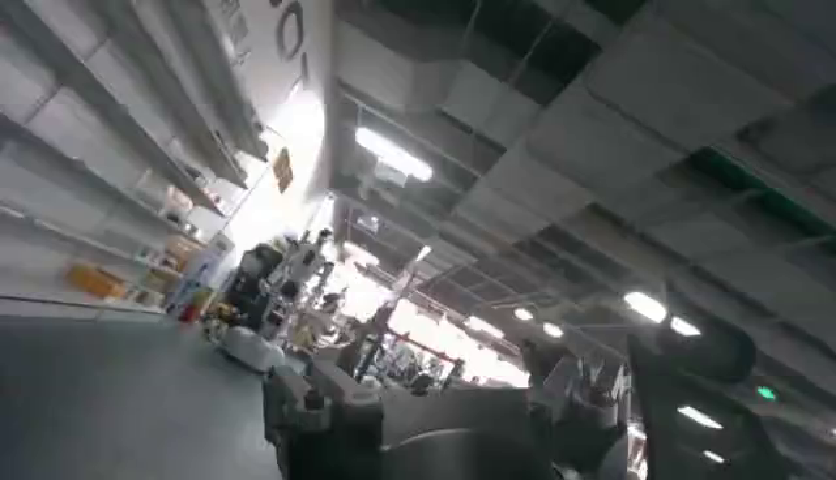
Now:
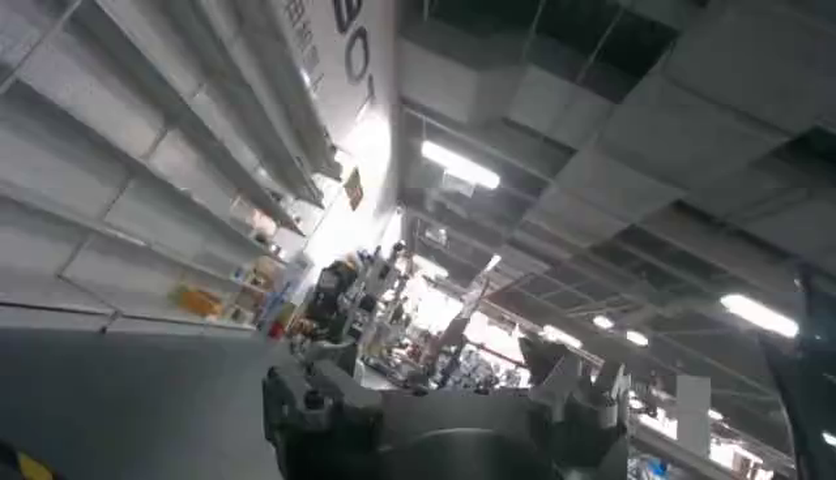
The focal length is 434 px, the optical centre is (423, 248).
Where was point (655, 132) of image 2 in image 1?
[575, 138]
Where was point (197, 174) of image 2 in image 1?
[97, 142]
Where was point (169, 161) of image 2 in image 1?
[59, 125]
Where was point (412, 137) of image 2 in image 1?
[347, 122]
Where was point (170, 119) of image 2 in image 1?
[62, 78]
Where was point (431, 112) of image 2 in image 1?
[368, 99]
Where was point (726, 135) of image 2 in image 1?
[636, 147]
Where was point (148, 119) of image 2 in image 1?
[31, 75]
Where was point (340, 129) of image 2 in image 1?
[268, 107]
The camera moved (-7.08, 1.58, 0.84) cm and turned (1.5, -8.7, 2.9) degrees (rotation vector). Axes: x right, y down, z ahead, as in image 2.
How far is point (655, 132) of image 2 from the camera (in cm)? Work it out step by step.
Match in image 1: (575, 138)
Lens distortion: small
Without the rotation = (575, 138) rotated by (-1.5, 8.7, -2.9) degrees = (646, 133)
Parallax in x = 646 - 655 = -9 px, too small to triangulate
Estimated depth ≈ 355.9 cm
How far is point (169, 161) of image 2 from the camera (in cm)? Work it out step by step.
Match in image 1: (59, 125)
Lens distortion: small
Without the rotation = (59, 125) rotated by (-1.5, 8.7, -2.9) degrees = (156, 164)
Parallax in x = 156 - 169 = -13 px
Pixels from centre = 156 - 423 = -267 px
Depth = (focal length * move right - pixels from centre * move ahead) / parallax = (434 * (-7.08) - (-267) * 0.84) / (-13) = (-3072.72 - (-224.28)) / (-13) = -2848.44 / (-13) = 219.1 cm
